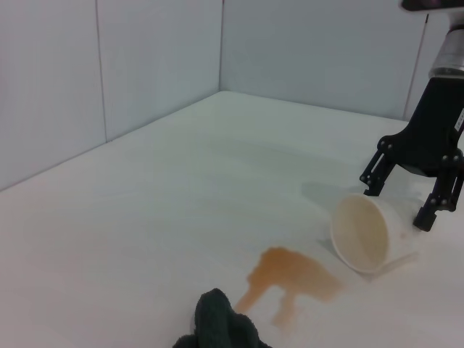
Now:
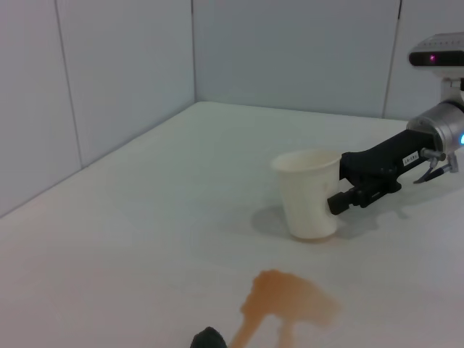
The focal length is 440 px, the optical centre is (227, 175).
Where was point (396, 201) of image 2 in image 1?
[407, 197]
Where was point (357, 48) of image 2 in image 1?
[383, 48]
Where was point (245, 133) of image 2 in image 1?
[265, 123]
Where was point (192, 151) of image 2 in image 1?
[212, 135]
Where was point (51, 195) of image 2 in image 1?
[76, 163]
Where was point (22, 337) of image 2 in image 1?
[41, 283]
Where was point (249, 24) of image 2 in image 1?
[279, 17]
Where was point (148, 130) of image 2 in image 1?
[171, 112]
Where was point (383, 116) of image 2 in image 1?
[403, 118]
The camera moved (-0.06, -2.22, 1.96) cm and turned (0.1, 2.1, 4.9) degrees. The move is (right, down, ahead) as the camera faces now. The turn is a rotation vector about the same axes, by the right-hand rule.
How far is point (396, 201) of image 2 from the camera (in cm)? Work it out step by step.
Same point in image 1: (407, 197)
Lens distortion: small
Without the rotation = (407, 197) rotated by (-0.1, -2.1, -4.9) degrees = (390, 183)
Shift in y = 183 - 201 = -18 px
Pixels from centre = 183 - 175 = 8 px
Depth = (focal length × move down - pixels from centre × move ahead) / shift = (440 × (-2.22) - 8 × 1.96) / (-18) = (-976.8 - 15.68) / (-18) = -992.48 / (-18) = 55.1 cm
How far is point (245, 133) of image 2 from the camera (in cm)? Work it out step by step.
Same point in image 1: (265, 123)
Lens distortion: small
Without the rotation = (265, 123) rotated by (-0.1, -2.1, -4.9) degrees = (244, 122)
Shift in y = 122 - 133 = -11 px
Pixels from centre = 122 - 175 = -53 px
Depth = (focal length × move down - pixels from centre × move ahead) / shift = (440 × (-2.22) - (-53) × 1.96) / (-11) = (-976.8 - (-103.88)) / (-11) = -872.92 / (-11) = 79.4 cm
